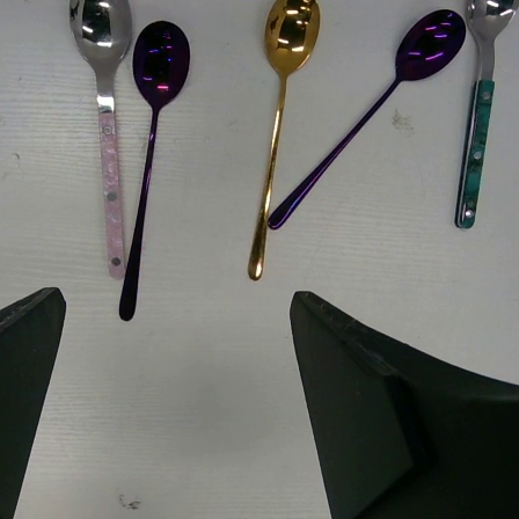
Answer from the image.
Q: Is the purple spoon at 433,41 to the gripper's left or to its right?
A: I'm going with right.
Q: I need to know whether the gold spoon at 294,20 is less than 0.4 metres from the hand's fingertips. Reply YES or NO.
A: YES
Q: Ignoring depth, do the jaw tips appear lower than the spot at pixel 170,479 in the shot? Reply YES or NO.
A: NO.
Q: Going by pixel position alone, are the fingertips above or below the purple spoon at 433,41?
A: In the photo, the fingertips are below the purple spoon at 433,41.
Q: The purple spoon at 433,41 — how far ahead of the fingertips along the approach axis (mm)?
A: Close to 243 millimetres.
